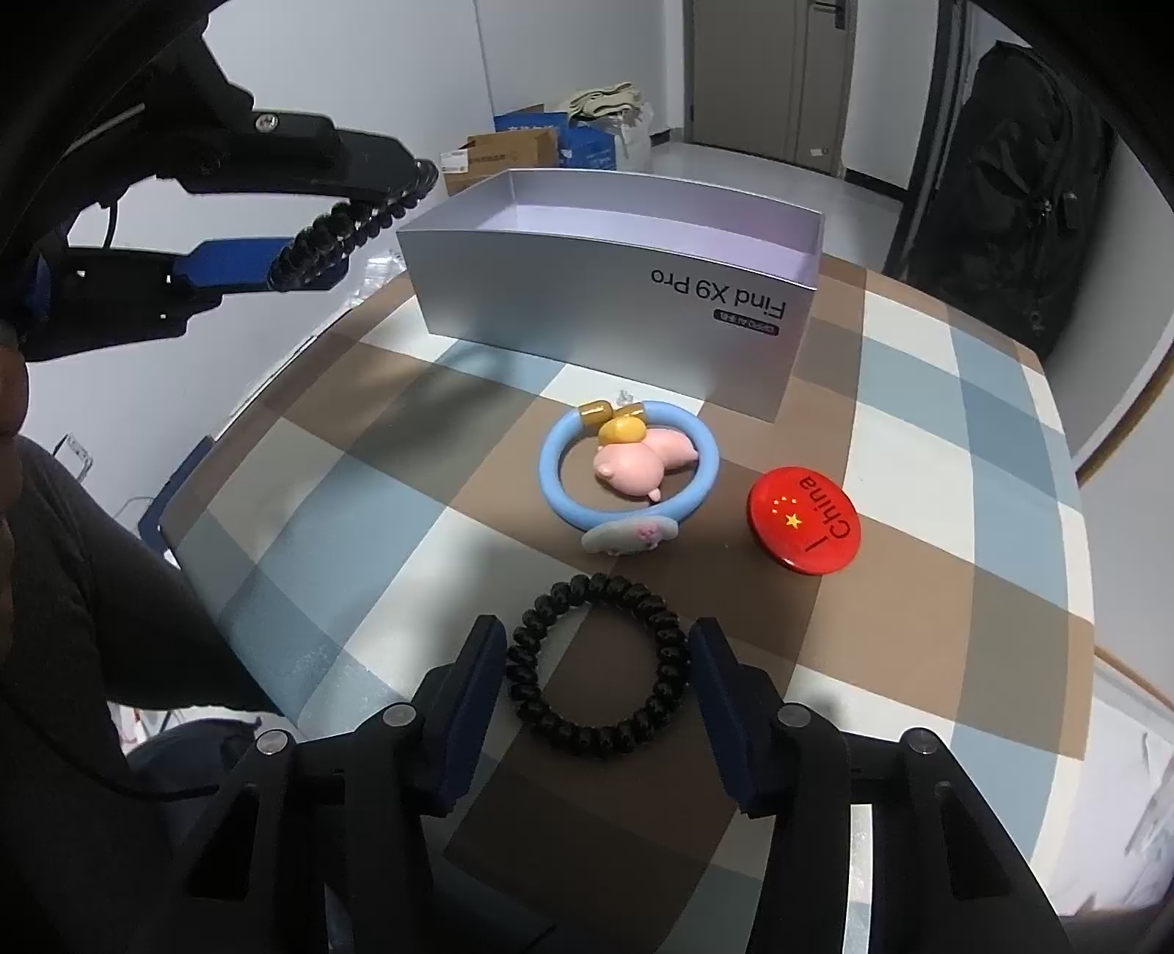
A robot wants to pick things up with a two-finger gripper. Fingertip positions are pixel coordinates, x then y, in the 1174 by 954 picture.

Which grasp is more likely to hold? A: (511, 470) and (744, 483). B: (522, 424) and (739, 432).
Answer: A

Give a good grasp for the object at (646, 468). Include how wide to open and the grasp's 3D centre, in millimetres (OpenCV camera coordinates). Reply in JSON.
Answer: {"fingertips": [[534, 414], [729, 543]], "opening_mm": 86, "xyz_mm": [8, -13, 150]}

